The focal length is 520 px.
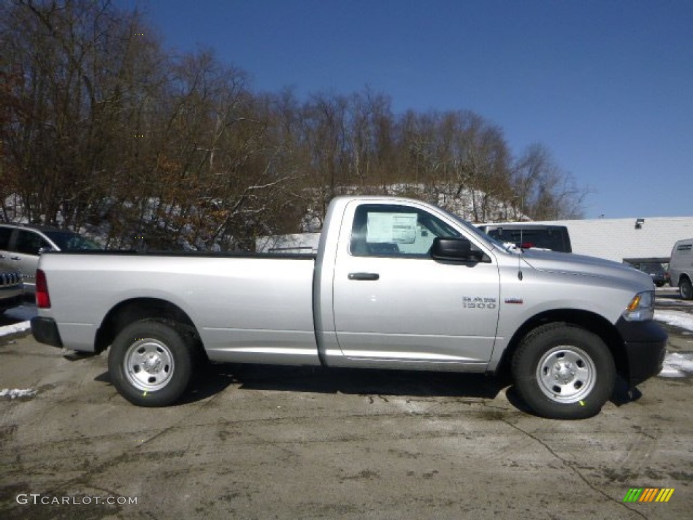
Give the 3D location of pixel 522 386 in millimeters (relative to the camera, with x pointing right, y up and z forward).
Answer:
(1551, -1110, 4602)

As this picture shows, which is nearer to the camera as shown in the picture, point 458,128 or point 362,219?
point 362,219

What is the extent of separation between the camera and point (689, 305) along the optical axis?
45.6ft

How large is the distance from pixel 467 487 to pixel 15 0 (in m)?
21.0

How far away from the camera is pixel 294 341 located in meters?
4.77

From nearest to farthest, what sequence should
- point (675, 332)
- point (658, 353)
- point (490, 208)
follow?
1. point (658, 353)
2. point (675, 332)
3. point (490, 208)

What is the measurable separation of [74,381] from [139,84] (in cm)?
1704

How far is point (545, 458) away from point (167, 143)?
64.4 ft

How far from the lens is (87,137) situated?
1808cm

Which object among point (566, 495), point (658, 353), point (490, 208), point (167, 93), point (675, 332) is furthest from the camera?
point (490, 208)

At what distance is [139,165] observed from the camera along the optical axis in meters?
19.4

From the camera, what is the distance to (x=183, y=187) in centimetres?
2075

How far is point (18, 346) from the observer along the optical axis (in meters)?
7.15

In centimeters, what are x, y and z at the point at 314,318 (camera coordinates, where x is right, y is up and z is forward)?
(-29, -52, 468)

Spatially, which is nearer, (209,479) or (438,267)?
(209,479)

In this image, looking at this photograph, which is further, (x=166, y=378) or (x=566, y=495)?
(x=166, y=378)

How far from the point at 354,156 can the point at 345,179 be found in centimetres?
608

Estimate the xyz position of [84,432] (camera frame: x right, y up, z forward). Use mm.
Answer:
(-2199, -1445, 4387)

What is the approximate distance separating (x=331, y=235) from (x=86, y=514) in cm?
282

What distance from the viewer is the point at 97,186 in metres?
18.4

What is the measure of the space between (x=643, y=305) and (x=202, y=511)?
3905mm

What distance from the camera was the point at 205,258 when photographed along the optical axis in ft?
15.9

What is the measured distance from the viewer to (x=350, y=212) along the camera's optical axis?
4.89m
